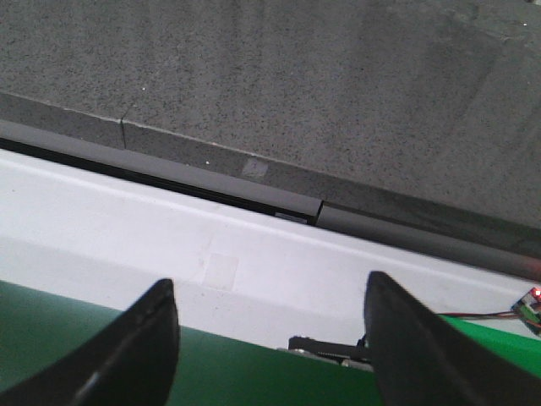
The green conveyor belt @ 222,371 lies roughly 21 cm from the fingertips.
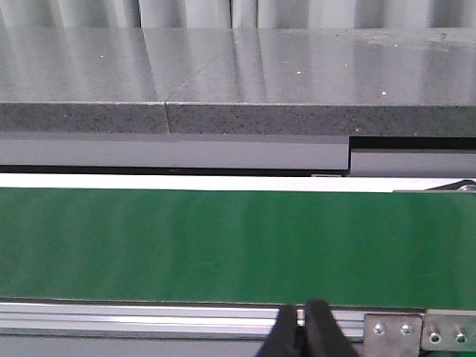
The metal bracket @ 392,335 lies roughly 17 cm from the fingertips.
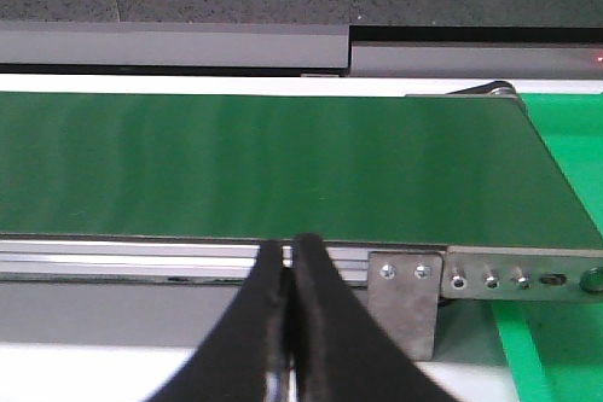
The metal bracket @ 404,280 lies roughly 17 cm from the fingertips.
